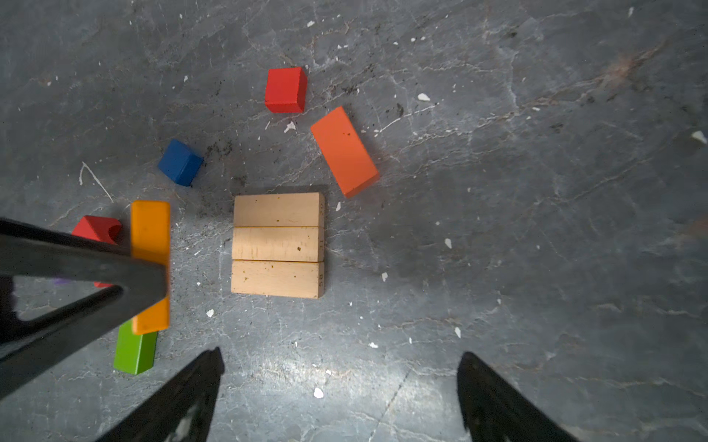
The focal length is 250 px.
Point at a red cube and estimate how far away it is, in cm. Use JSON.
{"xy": [286, 88], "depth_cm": 20.4}
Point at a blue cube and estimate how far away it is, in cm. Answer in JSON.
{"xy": [180, 163], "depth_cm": 22.4}
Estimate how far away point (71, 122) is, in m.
0.293
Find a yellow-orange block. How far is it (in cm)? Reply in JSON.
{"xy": [148, 212], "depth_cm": 11.4}
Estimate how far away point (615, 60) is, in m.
0.161
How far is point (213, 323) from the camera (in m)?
0.217
